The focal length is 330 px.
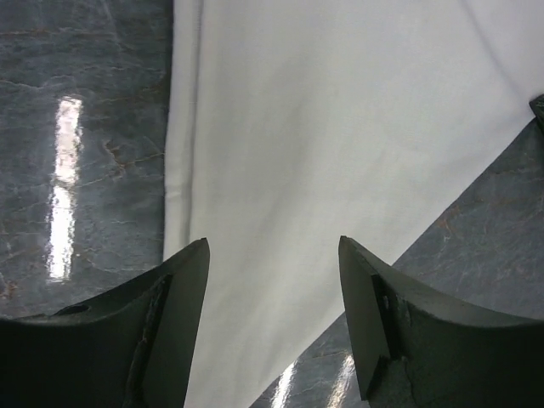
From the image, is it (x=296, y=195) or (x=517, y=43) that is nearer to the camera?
(x=296, y=195)

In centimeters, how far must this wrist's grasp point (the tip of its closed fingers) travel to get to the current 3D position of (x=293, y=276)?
11.3

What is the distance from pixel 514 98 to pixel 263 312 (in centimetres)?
28.7

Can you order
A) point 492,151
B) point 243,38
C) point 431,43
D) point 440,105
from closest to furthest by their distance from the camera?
1. point 243,38
2. point 431,43
3. point 440,105
4. point 492,151

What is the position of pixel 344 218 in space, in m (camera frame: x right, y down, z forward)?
(0.052, 0.010, 0.257)

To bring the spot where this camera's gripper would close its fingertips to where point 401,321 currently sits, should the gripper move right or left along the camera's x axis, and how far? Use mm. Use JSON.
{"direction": "right", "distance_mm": 30}

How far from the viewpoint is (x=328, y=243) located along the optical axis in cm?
25.9

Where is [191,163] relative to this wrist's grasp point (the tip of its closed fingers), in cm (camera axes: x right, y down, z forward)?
(-4.9, -4.3, 4.9)

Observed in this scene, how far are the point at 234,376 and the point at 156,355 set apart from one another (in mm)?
204

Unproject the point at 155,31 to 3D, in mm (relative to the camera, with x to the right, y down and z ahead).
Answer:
(-62, -89, 169)

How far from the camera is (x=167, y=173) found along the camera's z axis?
0.194m

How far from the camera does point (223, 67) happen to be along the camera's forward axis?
0.188m

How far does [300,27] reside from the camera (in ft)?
0.648

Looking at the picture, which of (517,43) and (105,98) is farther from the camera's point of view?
(517,43)

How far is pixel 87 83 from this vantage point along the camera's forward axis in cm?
16.5

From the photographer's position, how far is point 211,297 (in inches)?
9.13

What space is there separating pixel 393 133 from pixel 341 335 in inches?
7.11

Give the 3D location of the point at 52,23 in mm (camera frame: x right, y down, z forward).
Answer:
(-104, -84, 152)

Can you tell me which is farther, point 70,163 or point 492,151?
point 492,151

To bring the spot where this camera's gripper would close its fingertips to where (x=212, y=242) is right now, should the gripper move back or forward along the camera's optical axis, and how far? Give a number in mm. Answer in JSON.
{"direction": "forward", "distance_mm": 70}

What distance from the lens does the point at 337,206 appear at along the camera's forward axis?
0.251 metres

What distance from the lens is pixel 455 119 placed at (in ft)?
0.894

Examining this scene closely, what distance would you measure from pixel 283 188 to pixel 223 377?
0.158m

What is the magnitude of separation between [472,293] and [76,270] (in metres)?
0.381

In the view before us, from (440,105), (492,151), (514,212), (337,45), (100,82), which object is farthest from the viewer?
(514,212)

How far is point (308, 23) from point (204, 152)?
0.100 metres

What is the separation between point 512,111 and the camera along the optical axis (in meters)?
0.298
